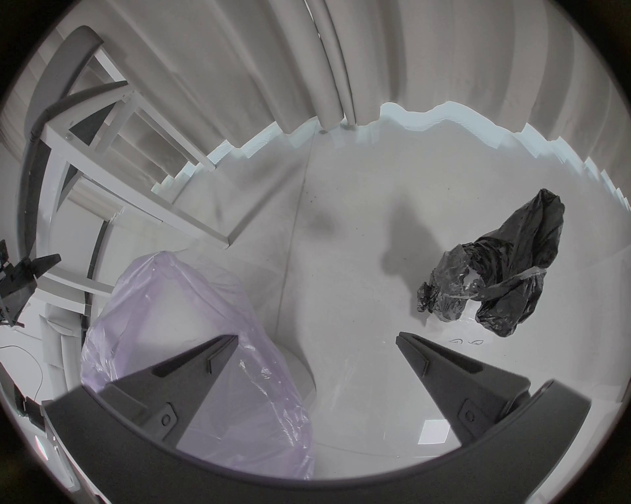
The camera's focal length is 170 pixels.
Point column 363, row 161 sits 337 millimeters from the camera.
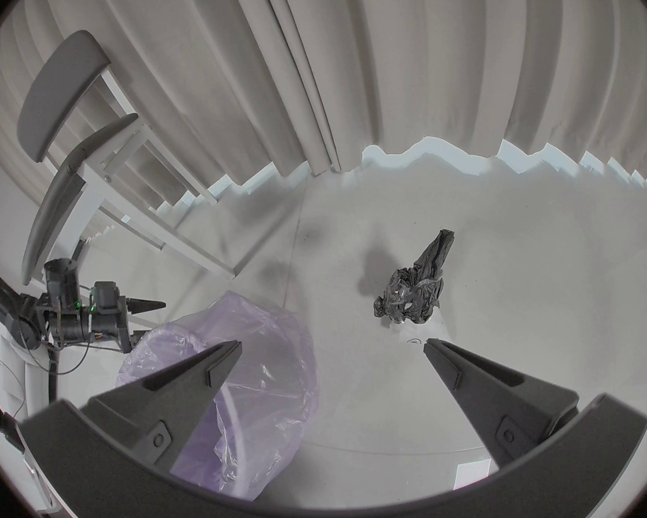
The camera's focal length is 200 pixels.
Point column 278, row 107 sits 438 millimeters from the camera.
